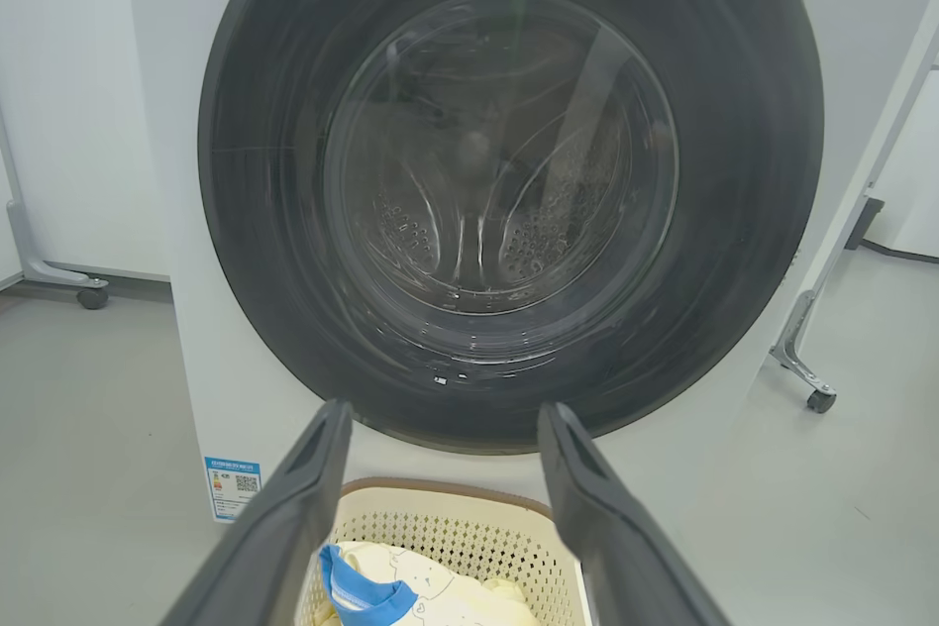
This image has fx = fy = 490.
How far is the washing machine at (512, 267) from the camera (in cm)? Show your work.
Real span ~ 56.2 cm
Endpoints: (171, 267), (806, 267)
Span in pixels = 806 - 171 = 635 px
Distance from the camera = focal length * real span / span in pixels = 490 * 56.2 / 635 = 43.4 cm
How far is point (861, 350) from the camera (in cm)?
140.0
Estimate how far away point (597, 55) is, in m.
0.360
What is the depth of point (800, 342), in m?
1.203
